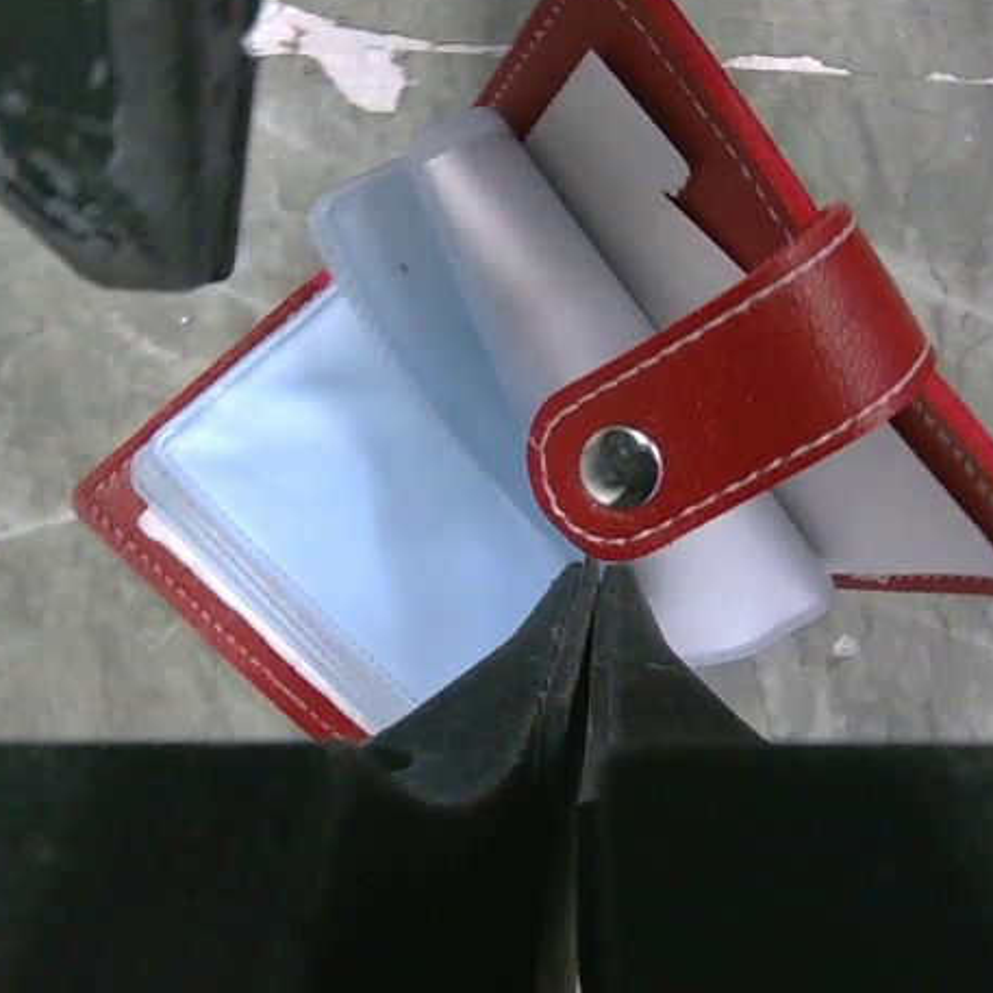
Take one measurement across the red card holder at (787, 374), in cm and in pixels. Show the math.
Physical size ≈ 4.5 cm
Edges: (528, 470), (869, 246)
Size in pixels = √((869 - 528)² + (470 - 246)²) = 408 px
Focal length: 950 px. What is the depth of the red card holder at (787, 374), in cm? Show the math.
Distance = focal length · physical size / size in pixels = 950 · 4.5 / 408 = 10.5 cm
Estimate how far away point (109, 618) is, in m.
0.17
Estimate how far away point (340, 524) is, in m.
0.16
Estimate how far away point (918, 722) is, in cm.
20.6
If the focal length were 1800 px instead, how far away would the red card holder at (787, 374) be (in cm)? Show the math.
Distance = focal length · physical size / size in pixels = 1800 · 4.5 / 408 = 19.9 cm
